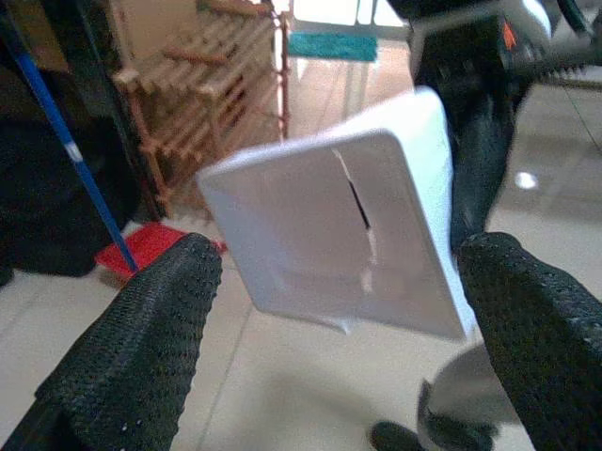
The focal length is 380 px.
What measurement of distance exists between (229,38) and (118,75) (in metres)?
0.328

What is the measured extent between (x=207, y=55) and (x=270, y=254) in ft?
2.557

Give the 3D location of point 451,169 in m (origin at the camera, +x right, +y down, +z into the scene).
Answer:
(0.061, -0.024, 0.156)

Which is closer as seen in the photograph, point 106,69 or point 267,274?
point 267,274

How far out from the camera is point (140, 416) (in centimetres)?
6.0

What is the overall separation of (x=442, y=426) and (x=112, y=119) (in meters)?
0.892

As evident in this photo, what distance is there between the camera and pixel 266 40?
1.005 m

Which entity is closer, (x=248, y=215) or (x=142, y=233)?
(x=248, y=215)

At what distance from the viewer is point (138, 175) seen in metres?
0.976

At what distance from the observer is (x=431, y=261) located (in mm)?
152

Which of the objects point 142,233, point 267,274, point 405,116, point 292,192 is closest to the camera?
point 405,116

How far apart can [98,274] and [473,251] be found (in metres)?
1.042

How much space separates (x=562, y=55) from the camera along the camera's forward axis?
150mm

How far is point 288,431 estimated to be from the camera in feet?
2.490

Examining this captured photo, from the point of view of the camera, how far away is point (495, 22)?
155 millimetres

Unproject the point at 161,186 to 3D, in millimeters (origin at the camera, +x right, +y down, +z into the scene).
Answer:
(-376, -110, 1010)

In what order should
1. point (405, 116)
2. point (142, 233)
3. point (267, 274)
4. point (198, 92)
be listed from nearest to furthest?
1. point (405, 116)
2. point (267, 274)
3. point (198, 92)
4. point (142, 233)

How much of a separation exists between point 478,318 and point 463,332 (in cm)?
7.7

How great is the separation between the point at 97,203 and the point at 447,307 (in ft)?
2.360

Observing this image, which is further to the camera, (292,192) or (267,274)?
(267,274)

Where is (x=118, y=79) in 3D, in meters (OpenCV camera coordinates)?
(-0.395, -0.320, 0.813)

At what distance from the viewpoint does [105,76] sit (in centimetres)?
81.4

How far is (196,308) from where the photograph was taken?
0.276ft
